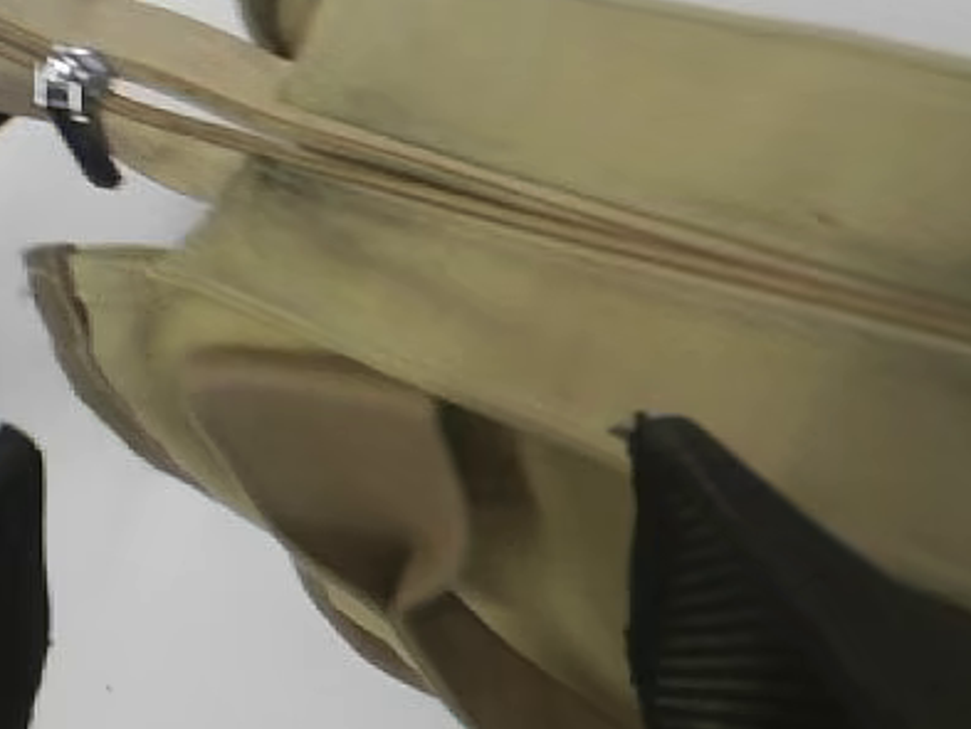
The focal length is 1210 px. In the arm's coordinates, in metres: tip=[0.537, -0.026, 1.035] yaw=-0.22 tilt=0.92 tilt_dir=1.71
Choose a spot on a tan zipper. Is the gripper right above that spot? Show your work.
Tan zipper: at (423, 176)
Going straight down, the gripper lands at: (718, 698)
Gap right in the image ≈ -0.011 m
Gap up in the image ≈ 0.074 m
Image right, in the arm's axes = (cos(yaw), sin(yaw)) = (cos(-0.22), sin(-0.22)) = (0.976, -0.218)
Image up, in the arm's axes = (-sin(yaw), cos(yaw)) = (0.218, 0.976)
Move = gap right · image right + gap up · image up = -0.011 · (0.976, -0.218) + 0.074 · (0.218, 0.976) = (0.005, 0.075) m
Target = tip + move = (0.537, -0.026) + (0.005, 0.075) = (0.542, 0.049) m
Length of the move = √(0.005² + 0.075²) = 0.075 m
Lined up (within 0.02 m)? 0.075 ≥ 0.02, so no
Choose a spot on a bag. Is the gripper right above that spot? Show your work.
Bag: at (522, 213)
Going straight down, the gripper lands at: (718, 698)
Gap right in the image ≈ 0.005 m, after correcting for the viewing angle (in raw pixels, the point is left of the landing spot)
Gap up in the image ≈ 0.064 m
Image right, in the arm's axes = (cos(yaw), sin(yaw)) = (cos(-0.22), sin(-0.22)) = (0.976, -0.218)
Image up, in the arm's axes = (-sin(yaw), cos(yaw)) = (0.218, 0.976)
Move = gap right · image right + gap up · image up = 0.005 · (0.976, -0.218) + 0.064 · (0.218, 0.976) = (0.019, 0.061) m
Target = tip + move = (0.537, -0.026) + (0.019, 0.061) = (0.556, 0.035) m
Length of the move = √(0.019² + 0.061²) = 0.064 m
Lined up (within 0.02 m)? 0.064 ≥ 0.02, so no
